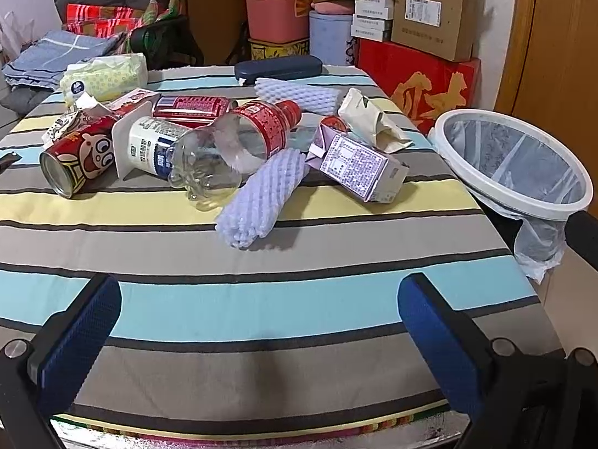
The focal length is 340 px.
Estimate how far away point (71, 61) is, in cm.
75.1
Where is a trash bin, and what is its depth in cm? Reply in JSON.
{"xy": [513, 166], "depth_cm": 42.1}
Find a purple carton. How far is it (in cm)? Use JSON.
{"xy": [361, 168], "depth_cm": 24.0}
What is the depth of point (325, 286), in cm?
20.3
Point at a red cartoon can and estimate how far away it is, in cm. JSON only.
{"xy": [80, 156], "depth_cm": 27.1}
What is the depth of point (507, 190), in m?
0.268
